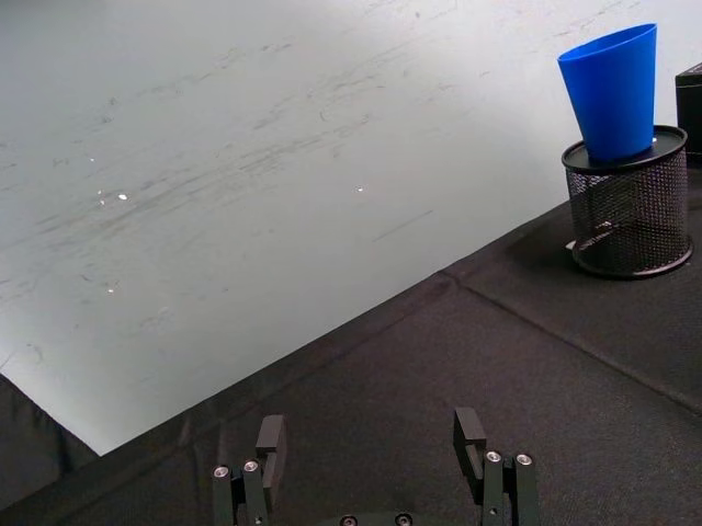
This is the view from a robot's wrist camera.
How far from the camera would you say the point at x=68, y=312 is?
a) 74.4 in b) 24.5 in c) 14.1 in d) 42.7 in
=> b) 24.5 in
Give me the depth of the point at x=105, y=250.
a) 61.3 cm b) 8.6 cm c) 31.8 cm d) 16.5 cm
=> a) 61.3 cm
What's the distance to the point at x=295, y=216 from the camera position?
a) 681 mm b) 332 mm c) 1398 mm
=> a) 681 mm
